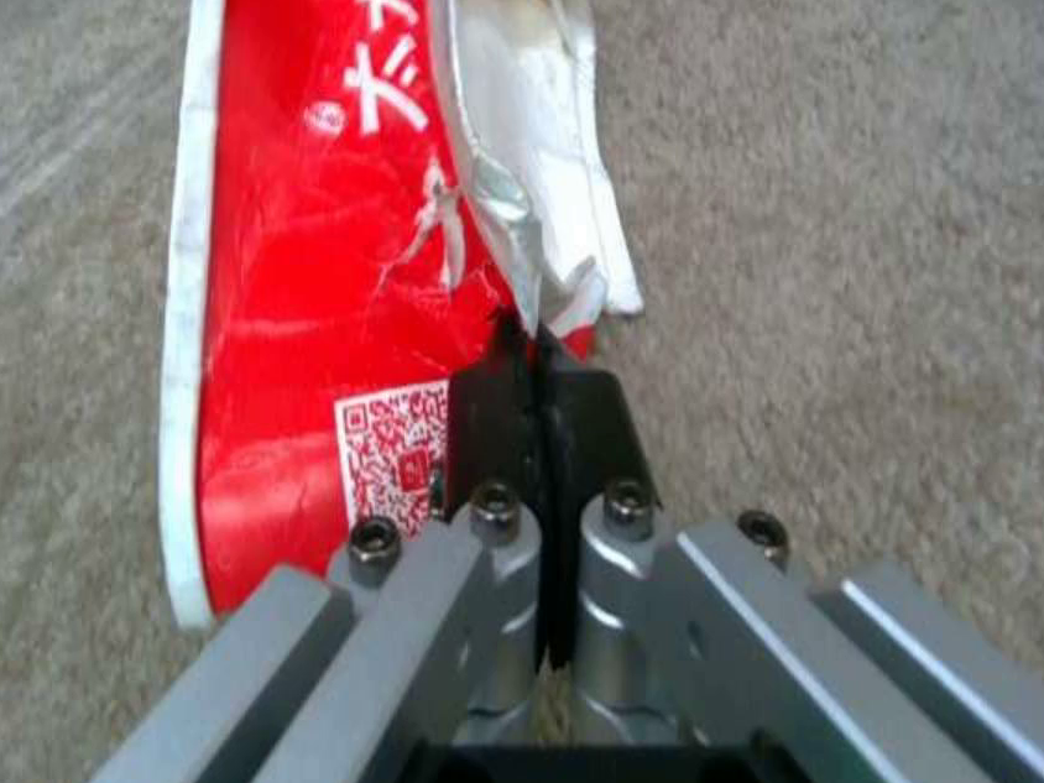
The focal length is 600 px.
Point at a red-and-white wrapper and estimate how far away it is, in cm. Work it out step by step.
Position in the image: (391, 178)
Edge pixels: (170, 267), (631, 267)
Size in pixels = 631 − 170 = 461 px
Physical size ≈ 10.9 cm
Depth = focal length × physical size / size in pixels = 600 × 10.9 / 461 = 14.2 cm
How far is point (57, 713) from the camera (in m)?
0.128
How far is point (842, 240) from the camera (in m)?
0.149
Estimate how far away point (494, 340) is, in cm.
12.9
